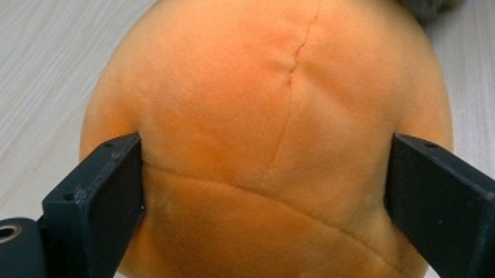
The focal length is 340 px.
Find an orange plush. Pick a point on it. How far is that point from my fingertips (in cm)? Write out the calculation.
Where the fingertips would meet: at (263, 154), depth: about 11.4 cm
Orange plush: at (272, 71), depth: about 7.7 cm
Ahead = object depth - fingertip depth = 7.7 - 11.4 = -3.7 cm
Right of the fingertips: about -0.1 cm
Down from the fingertips: about -2.1 cm
Total distance = sqrt(ahead^2 + right^2 + down^2) = sqrt((-3.7)^2 + (-0.1)^2 + (-2.1)^2) = 4.3 cm
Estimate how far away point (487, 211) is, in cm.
6.1
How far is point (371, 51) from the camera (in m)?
0.082
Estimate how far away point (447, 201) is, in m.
0.069
